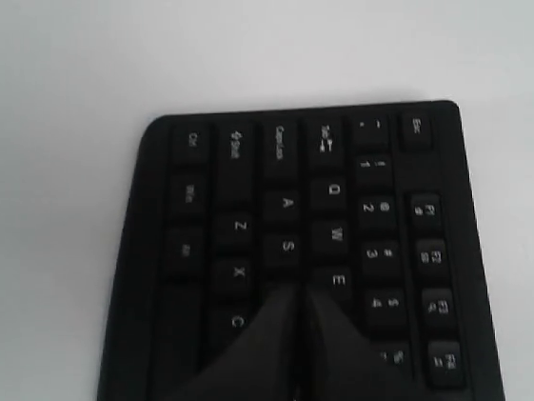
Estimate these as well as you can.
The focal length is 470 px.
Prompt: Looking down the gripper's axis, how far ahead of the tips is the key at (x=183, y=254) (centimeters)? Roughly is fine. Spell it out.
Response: six centimetres

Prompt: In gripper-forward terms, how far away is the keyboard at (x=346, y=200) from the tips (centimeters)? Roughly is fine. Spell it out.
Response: seven centimetres

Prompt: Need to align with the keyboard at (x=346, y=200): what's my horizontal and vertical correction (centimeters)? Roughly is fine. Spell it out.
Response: right by two centimetres, then up by one centimetre

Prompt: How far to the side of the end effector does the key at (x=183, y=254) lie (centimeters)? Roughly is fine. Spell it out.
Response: left by four centimetres

